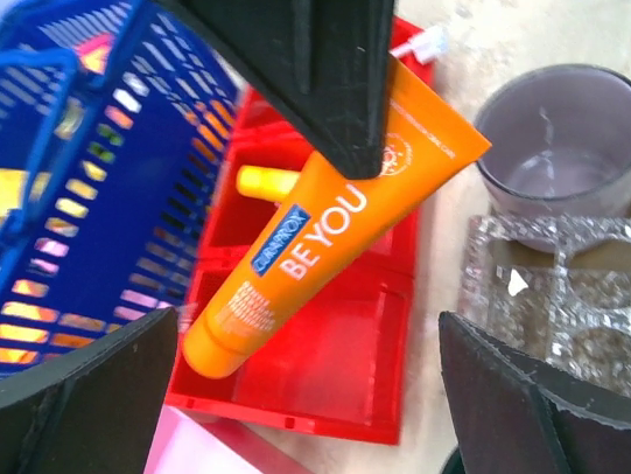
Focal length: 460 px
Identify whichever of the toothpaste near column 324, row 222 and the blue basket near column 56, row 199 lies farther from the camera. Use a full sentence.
When the toothpaste near column 324, row 222 and the blue basket near column 56, row 199 are compared by camera distance, the farther is the blue basket.

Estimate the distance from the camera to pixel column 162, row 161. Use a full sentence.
Looking through the camera, pixel column 162, row 161 is about 413 mm away.

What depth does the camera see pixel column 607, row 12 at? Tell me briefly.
The depth at pixel column 607, row 12 is 385 mm.

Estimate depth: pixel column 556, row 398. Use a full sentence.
The estimated depth of pixel column 556, row 398 from the camera is 78 mm.

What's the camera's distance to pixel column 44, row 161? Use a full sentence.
From where the picture was taken, pixel column 44, row 161 is about 319 mm away.

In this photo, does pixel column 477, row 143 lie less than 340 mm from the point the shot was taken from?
yes

